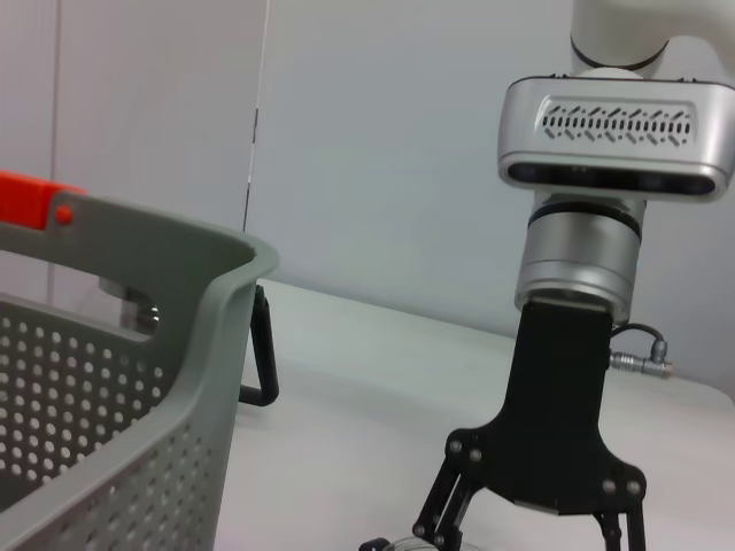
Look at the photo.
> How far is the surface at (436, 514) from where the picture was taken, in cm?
About 33.9 cm.
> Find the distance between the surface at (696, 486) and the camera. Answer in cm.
About 55.2 cm.
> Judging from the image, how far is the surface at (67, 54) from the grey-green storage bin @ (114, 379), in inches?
About 11.0 in.
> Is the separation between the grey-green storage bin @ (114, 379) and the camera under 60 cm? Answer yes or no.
Yes.
